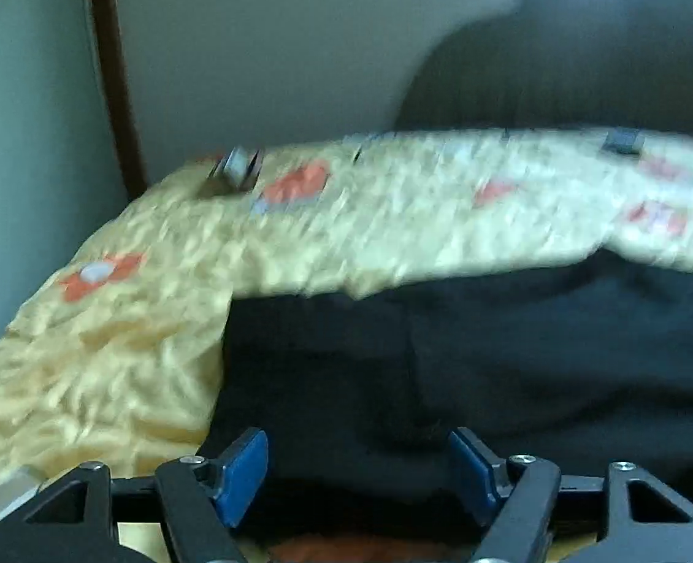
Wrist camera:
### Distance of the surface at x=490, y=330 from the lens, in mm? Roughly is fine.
250 mm

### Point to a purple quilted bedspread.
Purple quilted bedspread not found

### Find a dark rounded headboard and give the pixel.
x=609, y=53

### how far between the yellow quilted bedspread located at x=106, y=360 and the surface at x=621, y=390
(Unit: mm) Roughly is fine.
306 mm

